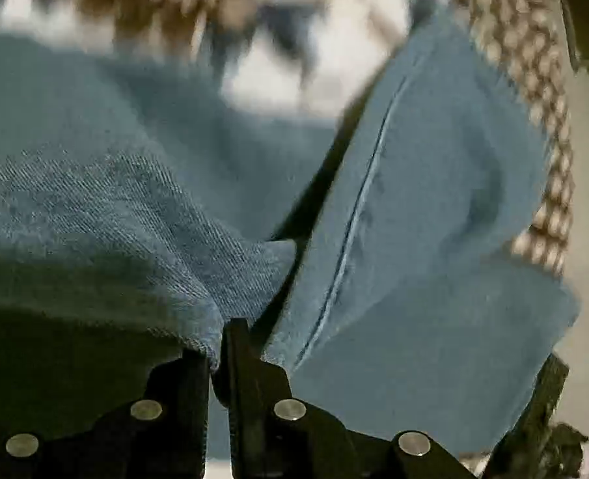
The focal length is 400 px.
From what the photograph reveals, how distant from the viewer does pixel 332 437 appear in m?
0.07

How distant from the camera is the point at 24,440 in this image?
5.5 cm

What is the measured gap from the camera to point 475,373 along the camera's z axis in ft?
0.82

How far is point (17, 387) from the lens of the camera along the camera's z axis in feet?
0.48

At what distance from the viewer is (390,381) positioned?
21.8cm

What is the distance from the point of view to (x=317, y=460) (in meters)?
0.06

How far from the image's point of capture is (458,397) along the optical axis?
246mm

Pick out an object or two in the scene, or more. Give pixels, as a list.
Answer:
- seamed leg panel [414,202]
- pants [25,189]

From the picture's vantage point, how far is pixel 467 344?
0.807 ft
